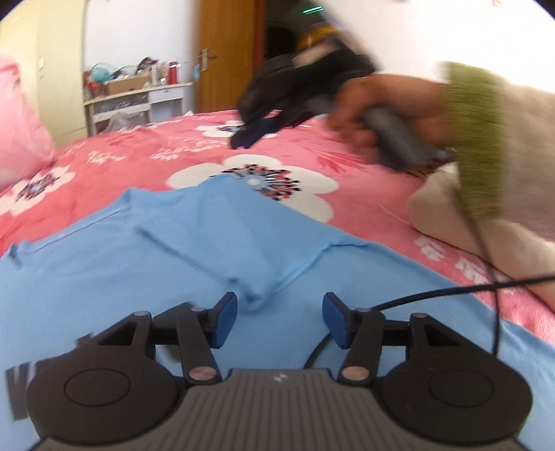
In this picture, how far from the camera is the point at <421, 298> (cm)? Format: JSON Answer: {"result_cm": 17.0}
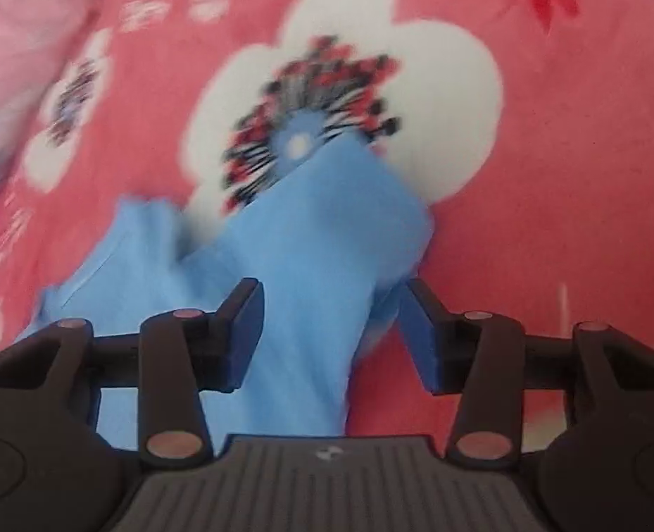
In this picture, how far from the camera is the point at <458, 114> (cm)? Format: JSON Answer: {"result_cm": 23.5}
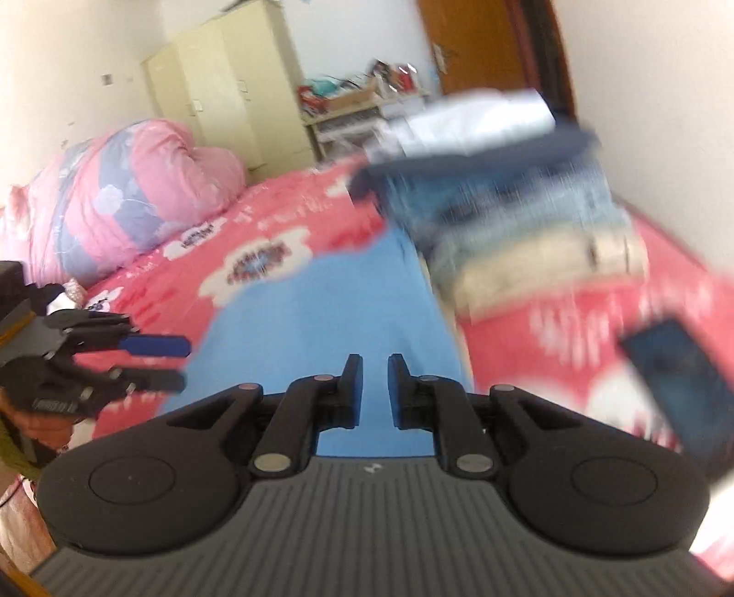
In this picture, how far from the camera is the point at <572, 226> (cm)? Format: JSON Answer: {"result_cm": 27.7}
